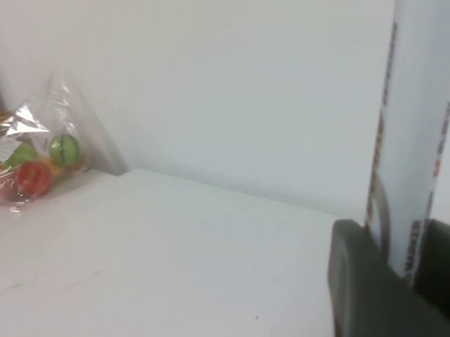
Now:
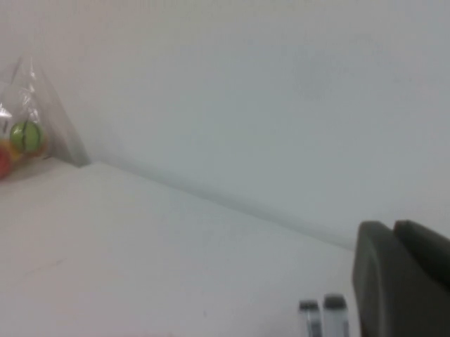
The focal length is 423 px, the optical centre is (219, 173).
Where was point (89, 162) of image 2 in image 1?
[128, 170]
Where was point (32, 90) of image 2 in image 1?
[66, 104]
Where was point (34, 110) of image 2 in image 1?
[70, 124]
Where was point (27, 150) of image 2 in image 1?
[66, 164]
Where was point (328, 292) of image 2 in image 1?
hidden
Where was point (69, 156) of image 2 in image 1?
[108, 166]
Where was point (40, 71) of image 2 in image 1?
[72, 84]
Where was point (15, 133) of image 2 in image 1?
[53, 147]
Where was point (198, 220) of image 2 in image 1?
[242, 216]
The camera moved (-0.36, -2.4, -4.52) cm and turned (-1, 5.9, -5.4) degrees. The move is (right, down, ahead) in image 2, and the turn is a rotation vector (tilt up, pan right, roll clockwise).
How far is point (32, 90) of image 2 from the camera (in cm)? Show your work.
In image 1: (66, 104)
Lens distortion: small
Corrected for the turn = (66, 104) rotated by (1, -5.9, 5.4) degrees = (22, 76)
Parallax in y = 76 - 90 = -14 px
Pixels from centre = 76 - 173 = -97 px
Depth = (focal length * move down - pixels from centre * move ahead) / parallax = (423 * (-2.4) - (-97) * (-4.52)) / (-14) = (-1015.2 - 438.44) / (-14) = -1453.64 / (-14) = 103.8 cm
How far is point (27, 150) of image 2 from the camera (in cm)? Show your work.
In image 1: (66, 164)
Lens distortion: small
Corrected for the turn = (66, 164) rotated by (1, -5.9, 5.4) degrees = (17, 139)
Parallax in y = 139 - 150 = -11 px
Pixels from centre = 139 - 173 = -34 px
Depth = (focal length * move down - pixels from centre * move ahead) / parallax = (423 * (-2.4) - (-34) * (-4.52)) / (-11) = (-1015.2 - 153.68) / (-11) = -1168.88 / (-11) = 106.3 cm
